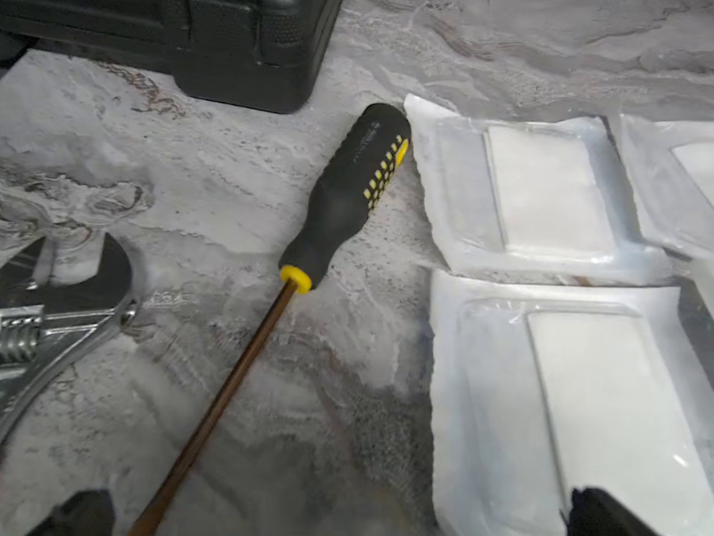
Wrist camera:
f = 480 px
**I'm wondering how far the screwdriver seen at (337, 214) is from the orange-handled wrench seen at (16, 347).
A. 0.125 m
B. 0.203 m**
A. 0.125 m

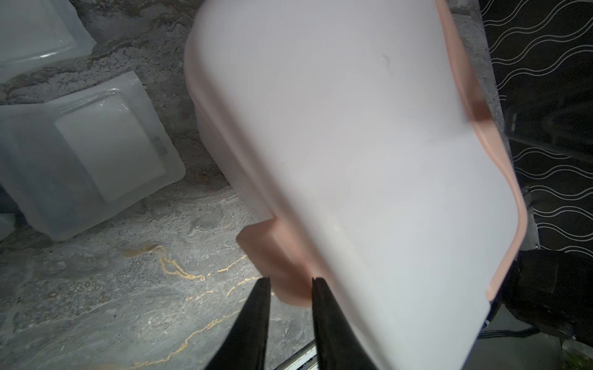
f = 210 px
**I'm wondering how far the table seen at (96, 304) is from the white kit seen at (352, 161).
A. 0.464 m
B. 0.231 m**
B. 0.231 m

